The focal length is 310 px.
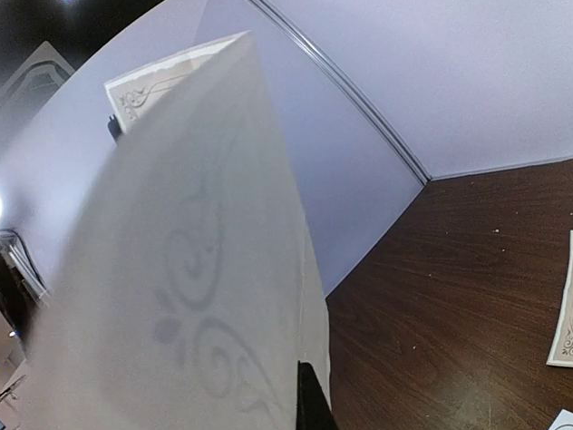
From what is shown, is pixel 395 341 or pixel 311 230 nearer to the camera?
pixel 395 341

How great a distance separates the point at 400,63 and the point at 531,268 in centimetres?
51.2

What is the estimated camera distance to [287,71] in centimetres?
79.1

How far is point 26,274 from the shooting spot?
2.093ft

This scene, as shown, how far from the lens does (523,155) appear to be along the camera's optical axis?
491 mm

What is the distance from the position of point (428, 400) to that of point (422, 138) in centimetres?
64.5

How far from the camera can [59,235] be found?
0.67 metres

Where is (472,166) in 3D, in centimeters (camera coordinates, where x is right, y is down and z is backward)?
(45.5, -11.8, -65.3)

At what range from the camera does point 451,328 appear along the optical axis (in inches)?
14.25

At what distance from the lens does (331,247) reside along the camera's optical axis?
80.5cm

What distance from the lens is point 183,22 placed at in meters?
0.73

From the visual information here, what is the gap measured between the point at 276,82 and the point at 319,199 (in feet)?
1.11

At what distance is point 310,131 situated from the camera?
80.1 cm

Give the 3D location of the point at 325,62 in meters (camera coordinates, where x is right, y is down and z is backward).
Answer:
(0.109, -0.434, -0.798)

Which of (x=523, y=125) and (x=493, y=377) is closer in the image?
(x=493, y=377)

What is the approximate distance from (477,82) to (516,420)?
1.809 ft

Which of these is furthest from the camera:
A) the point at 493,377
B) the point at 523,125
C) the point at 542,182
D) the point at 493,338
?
the point at 523,125

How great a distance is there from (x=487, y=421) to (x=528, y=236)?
10.87 inches

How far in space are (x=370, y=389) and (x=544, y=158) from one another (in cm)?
52.4

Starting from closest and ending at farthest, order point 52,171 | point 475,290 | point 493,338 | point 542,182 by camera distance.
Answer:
point 493,338 < point 475,290 < point 542,182 < point 52,171

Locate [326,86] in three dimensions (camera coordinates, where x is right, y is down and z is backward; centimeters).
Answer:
(11.3, -36.2, -81.4)

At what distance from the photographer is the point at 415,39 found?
1.701 feet

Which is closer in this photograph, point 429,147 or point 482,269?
point 482,269
